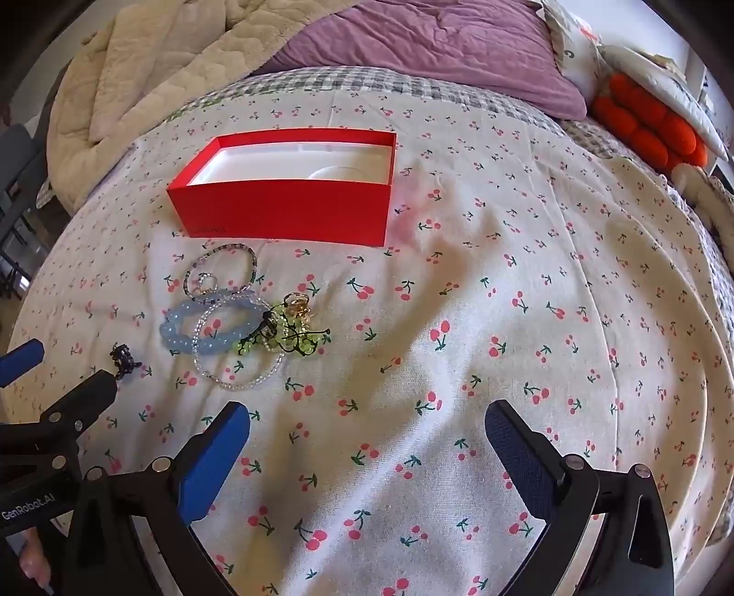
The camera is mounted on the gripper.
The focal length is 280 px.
Estimate the depth separation of point (494, 206) relative to point (447, 498).

11.7 cm

What is the depth value of point (605, 256)?

21.9 cm

Seen from the camera, which is farther off, point (514, 119) or point (451, 278)?

point (514, 119)

What's the distance from my viewpoint to point (303, 536)?

9.8 cm

If I'm looking through this camera, how far away is point (352, 426)?

13.6 cm

Measure the straight-line distance from point (352, 426) to point (303, 536).

6.2 cm

what is distance between point (447, 498) and point (494, 206)

24.8 cm

Q: distance between point (451, 278) and point (605, 256)?

20.9 cm

